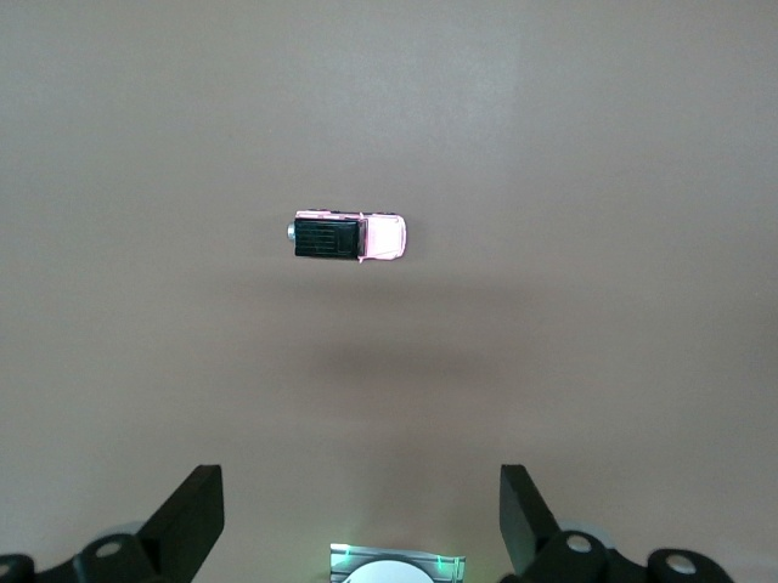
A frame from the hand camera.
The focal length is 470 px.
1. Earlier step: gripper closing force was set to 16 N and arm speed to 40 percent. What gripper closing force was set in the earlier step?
The gripper closing force was set to 16 N.
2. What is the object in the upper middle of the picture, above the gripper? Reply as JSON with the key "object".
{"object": "toy car"}
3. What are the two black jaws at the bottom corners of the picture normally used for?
Gripping and holding objects
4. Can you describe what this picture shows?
A small pink toy car with a black roof sits on a plain greyish surface, seen from above, with two black gripper fingers at the bottom edge.
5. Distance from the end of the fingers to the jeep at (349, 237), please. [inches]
Around 14.8 inches to the jeep at (349, 237).
